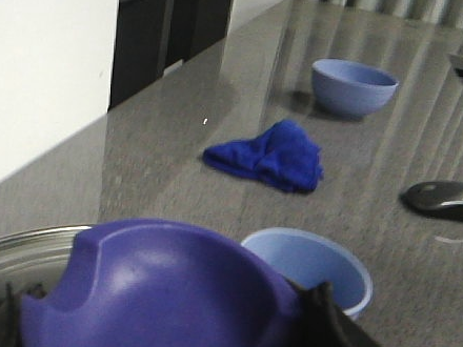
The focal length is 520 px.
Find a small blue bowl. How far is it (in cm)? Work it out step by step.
Position in the image: (353, 89)
Endpoints: (312, 83), (392, 96)
Apparent size = sqrt((392 - 312)^2 + (96 - 83)^2) = 81 px
True size ≈ 13.3 cm
Distance = focal length * true size / apparent size = 520 * 13.3 / 81 = 85.4 cm
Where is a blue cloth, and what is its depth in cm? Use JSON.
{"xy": [280, 158], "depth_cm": 66.8}
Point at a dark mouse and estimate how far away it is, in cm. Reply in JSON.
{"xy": [450, 200], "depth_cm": 63.1}
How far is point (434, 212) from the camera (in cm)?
63.4
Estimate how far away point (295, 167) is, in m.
0.656
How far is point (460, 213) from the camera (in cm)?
63.2
